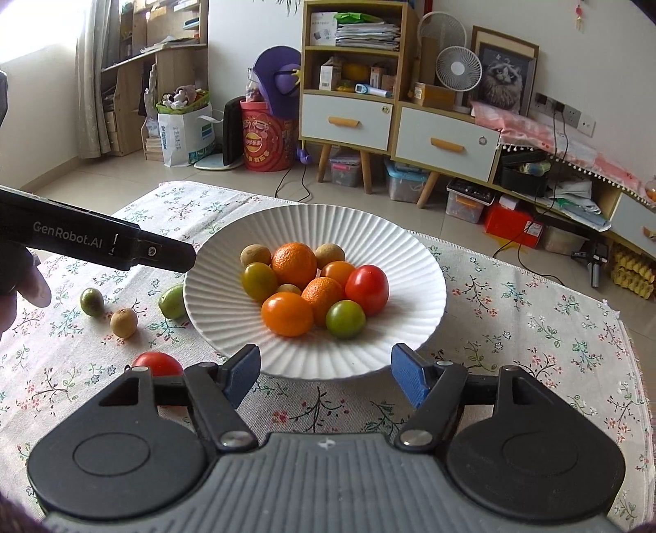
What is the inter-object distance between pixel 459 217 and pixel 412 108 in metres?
0.46

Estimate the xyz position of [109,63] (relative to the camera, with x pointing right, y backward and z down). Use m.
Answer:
(-1.549, -1.350, -1.545)

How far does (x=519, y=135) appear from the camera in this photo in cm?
78.9

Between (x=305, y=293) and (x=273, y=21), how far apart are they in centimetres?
148.5

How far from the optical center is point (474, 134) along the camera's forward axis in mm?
864

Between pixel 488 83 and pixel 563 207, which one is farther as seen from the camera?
pixel 488 83

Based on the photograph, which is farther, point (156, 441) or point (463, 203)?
point (463, 203)

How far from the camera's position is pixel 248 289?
0.23 metres

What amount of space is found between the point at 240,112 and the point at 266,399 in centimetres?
137.0

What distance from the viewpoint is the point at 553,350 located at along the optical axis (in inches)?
9.02

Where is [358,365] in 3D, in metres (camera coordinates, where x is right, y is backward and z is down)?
(0.020, -0.177, 0.052)

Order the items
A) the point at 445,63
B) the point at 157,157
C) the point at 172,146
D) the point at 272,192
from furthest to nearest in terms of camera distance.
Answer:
the point at 157,157
the point at 172,146
the point at 272,192
the point at 445,63

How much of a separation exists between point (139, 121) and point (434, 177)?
1.96m

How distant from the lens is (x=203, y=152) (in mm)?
1472

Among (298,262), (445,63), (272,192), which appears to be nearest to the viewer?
(298,262)

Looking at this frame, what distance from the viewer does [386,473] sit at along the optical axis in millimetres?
44

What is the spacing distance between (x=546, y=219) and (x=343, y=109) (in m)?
0.86

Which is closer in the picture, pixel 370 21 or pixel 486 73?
pixel 370 21

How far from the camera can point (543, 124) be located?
2.651 feet

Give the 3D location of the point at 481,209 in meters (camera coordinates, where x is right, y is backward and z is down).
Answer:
(0.601, -1.046, -0.265)

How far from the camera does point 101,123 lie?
4.891ft

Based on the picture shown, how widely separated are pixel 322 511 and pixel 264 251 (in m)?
0.23

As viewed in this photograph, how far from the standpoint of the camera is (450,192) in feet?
3.50
